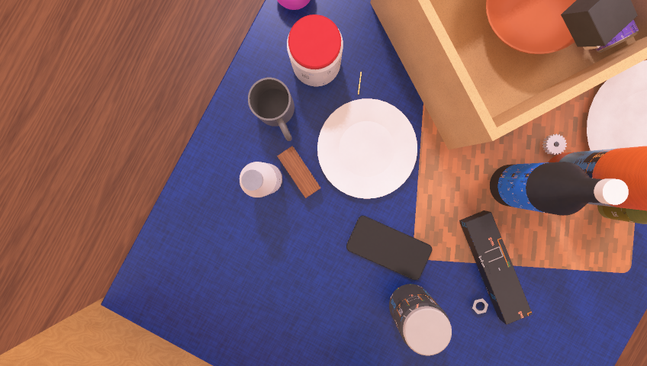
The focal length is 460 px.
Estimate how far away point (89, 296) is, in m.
1.66
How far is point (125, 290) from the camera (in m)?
0.84
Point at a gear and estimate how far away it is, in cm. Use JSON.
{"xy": [557, 146], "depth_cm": 81.8}
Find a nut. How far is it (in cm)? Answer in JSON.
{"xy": [482, 308], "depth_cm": 83.2}
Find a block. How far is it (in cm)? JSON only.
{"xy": [298, 171], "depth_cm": 79.9}
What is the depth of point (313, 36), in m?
0.69
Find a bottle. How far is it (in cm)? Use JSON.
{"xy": [553, 187], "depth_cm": 62.3}
